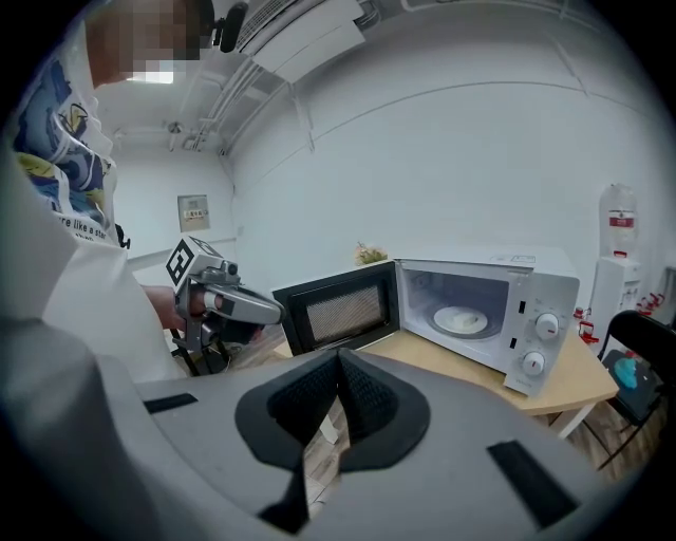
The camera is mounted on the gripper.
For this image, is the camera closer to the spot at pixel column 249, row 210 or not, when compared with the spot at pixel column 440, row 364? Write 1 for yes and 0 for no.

0

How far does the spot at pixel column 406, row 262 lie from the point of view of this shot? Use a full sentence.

The z-distance from the camera to the spot at pixel column 406, row 262 is 43.1cm.

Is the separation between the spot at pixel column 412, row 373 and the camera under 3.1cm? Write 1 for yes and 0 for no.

0

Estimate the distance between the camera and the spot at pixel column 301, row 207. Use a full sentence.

The range from the camera to the spot at pixel column 301, row 207 is 153.8cm.

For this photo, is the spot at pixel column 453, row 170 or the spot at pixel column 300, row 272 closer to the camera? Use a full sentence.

In the comparison between the spot at pixel column 453, row 170 and the spot at pixel column 300, row 272, the closer to the camera is the spot at pixel column 453, row 170.

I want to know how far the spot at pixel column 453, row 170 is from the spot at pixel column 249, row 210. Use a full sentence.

The segment joining the spot at pixel column 453, row 170 and the spot at pixel column 249, row 210 has a length of 238.9cm.

